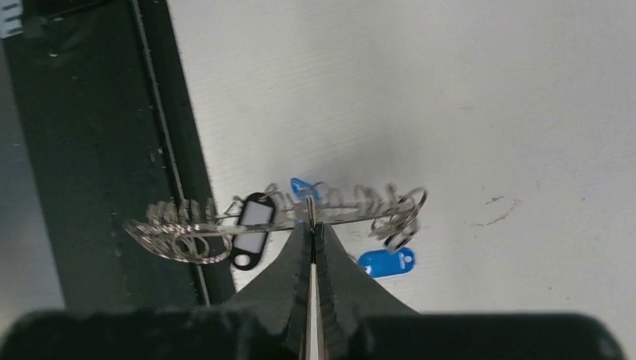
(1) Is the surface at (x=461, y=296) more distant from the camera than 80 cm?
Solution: nope
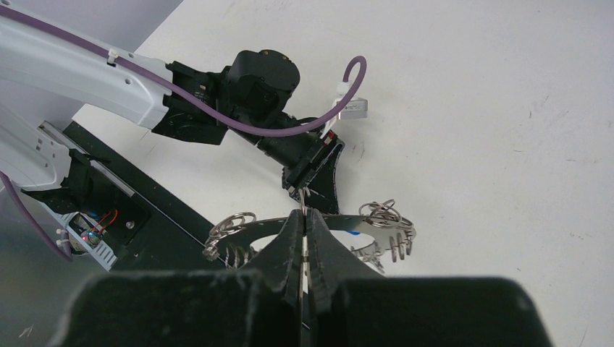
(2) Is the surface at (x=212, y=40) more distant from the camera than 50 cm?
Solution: yep
